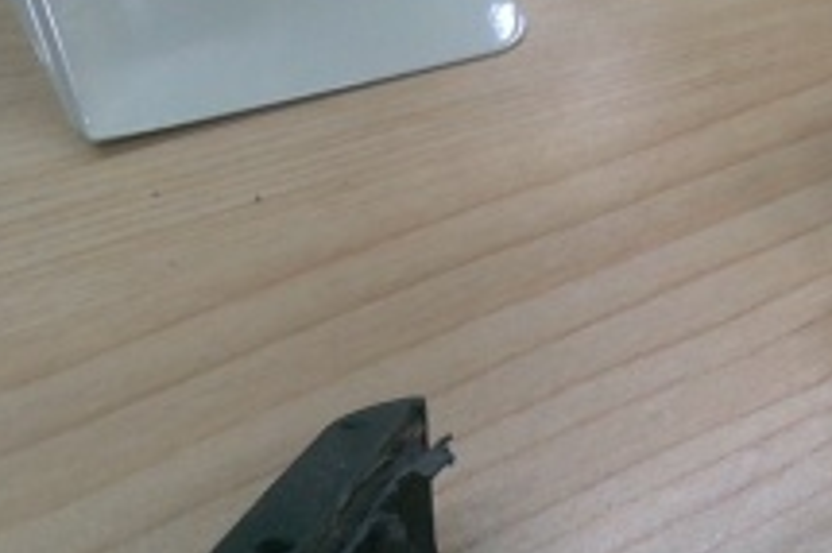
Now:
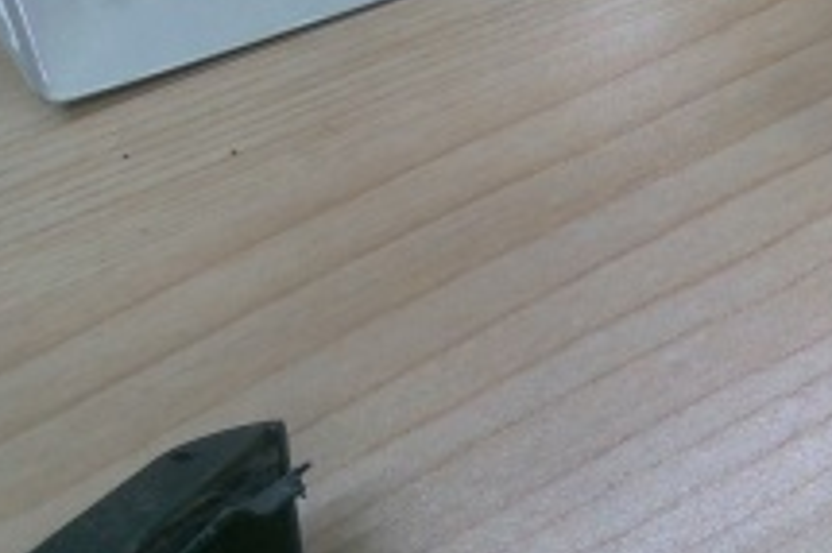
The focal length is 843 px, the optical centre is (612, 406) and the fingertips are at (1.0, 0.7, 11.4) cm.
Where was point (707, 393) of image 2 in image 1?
[679, 441]
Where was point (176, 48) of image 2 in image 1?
[207, 101]
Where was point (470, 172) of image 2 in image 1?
[474, 233]
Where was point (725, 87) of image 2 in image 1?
[702, 177]
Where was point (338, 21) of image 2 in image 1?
[357, 90]
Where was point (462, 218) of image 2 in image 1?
[466, 274]
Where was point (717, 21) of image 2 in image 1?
[696, 120]
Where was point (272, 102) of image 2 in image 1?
[295, 157]
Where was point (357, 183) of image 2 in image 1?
[372, 236]
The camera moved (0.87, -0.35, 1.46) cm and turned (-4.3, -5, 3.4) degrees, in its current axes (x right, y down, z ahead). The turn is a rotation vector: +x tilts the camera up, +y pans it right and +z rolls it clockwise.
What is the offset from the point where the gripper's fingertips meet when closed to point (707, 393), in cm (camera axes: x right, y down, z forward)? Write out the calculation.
Same point in image 1: (679, 441)
Lens distortion: small
Without the rotation = (679, 441) rotated by (4.3, 5, -3.4) degrees = (754, 371)
Disparity in x = 754 − 707 = 47 px
Pixels from centre = 754 − 612 = 142 px
Depth = (focal length × move right − pixels from centre × move ahead) / disparity = (843 × 0.87 − 142 × 1.46) / 47 = (733.41 − 207.32) / 47 = 526.09 / 47 = 11.2 cm
Right of the camera = (x − centre x) × depth / focal length = (707 − 612) × 11.2 / 843 = 1.3 cm
Down from the camera = (y − centre y) × depth / focal length = (393 − 406) × 11.2 / 843 = -0.2 cm
From the fingertips = (right, down, depth) − fingertips = (1.3, -0.2, 11.2) − (1.0, 0.7, 11.4) = (0.3, -0.9, -0.2) cm
Between the fingers? yes
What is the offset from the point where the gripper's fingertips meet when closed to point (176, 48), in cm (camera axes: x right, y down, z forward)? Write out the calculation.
Same point in image 1: (207, 101)
Lens distortion: small
Without the rotation = (207, 101) rotated by (4.3, 5, -3.4) degrees = (265, 63)
Disparity in x = 265 − 176 = 89 px
Pixels from centre = 265 − 612 = -347 px
Depth = (focal length × move right − pixels from centre × move ahead) / disparity = (843 × 0.87 − (-347) × 1.46) / 89 = (733.41 − (-506.62)) / 89 = 1240.03 / 89 = 13.9 cm
Right of the camera = (x − centre x) × depth / focal length = (176 − 612) × 13.9 / 843 = -7.2 cm
Down from the camera = (y − centre y) × depth / focal length = (48 − 406) × 13.9 / 843 = -5.9 cm
From the fingertips = (right, down, depth) − fingertips = (-7.2, -5.9, 13.9) − (1.0, 0.7, 11.4) = (-8.2, -6.6, 2.5) cm
Between the fingers? no
